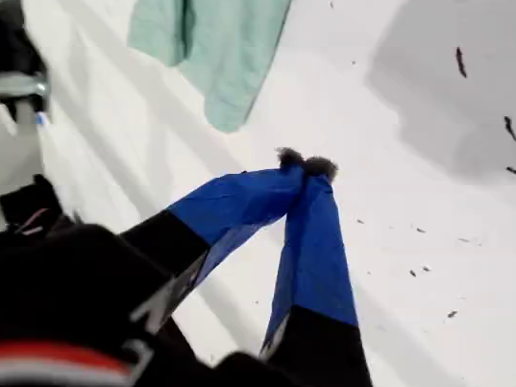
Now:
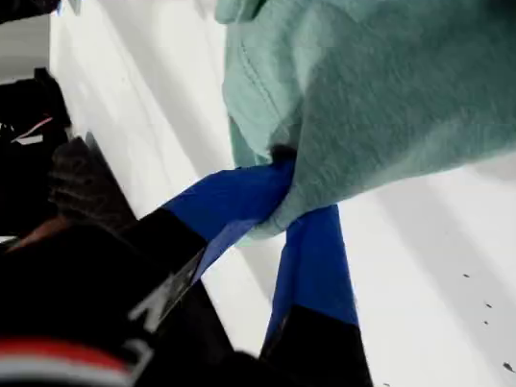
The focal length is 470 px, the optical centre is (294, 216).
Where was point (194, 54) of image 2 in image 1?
[88, 119]
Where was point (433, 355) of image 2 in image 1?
[271, 269]
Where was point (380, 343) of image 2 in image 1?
[248, 283]
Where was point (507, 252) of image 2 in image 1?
[263, 162]
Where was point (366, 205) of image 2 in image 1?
[201, 175]
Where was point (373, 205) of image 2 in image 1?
[204, 172]
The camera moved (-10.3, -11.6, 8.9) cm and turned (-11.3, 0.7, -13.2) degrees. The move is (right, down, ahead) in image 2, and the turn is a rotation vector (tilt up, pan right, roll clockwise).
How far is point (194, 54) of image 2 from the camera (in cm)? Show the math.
Same point in image 1: (88, 119)
Lens distortion: small
Without the rotation = (88, 119) rotated by (11.3, -0.7, 13.2) degrees = (107, -34)
Shift in y = -34 - 54 = -88 px
Pixels from centre = -34 - 216 = -250 px
Depth = (focal length * move down - pixels from centre * move ahead) / shift = (470 * (-11.6) - (-250) * 8.9) / (-88) = (-5452 - (-2225)) / (-88) = -3227 / (-88) = 36.7 cm
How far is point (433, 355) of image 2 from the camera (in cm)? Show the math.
Same point in image 1: (271, 269)
Lens distortion: small
Without the rotation = (271, 269) rotated by (11.3, -0.7, 13.2) degrees = (264, 169)
Shift in y = 169 - 355 = -186 px
Pixels from centre = 169 - 216 = -47 px
Depth = (focal length * move down - pixels from centre * move ahead) / shift = (470 * (-11.6) - (-47) * 8.9) / (-186) = (-5452 - (-418.3)) / (-186) = -5033.7 / (-186) = 27.1 cm
